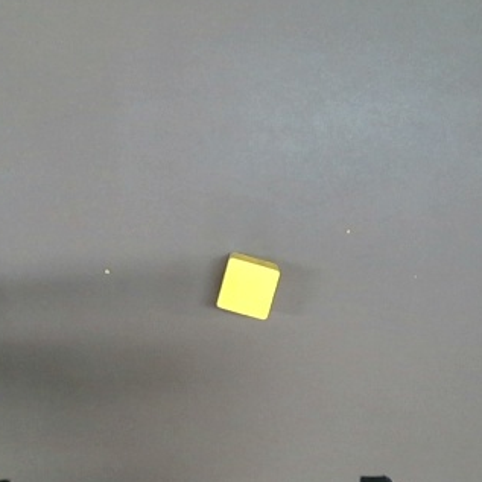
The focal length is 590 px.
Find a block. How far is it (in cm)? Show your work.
Pixel: (247, 288)
Opposite edges: (241, 315), (256, 258)
Size in pixels = √((256 - 241)² + (315 - 258)²) = 59 px
True size ≈ 5.7 cm
Depth = focal length × true size / size in pixels = 590 × 5.7 / 59 = 57.0 cm
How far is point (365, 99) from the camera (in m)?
0.572
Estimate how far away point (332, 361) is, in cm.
61.7
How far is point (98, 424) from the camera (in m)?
0.636
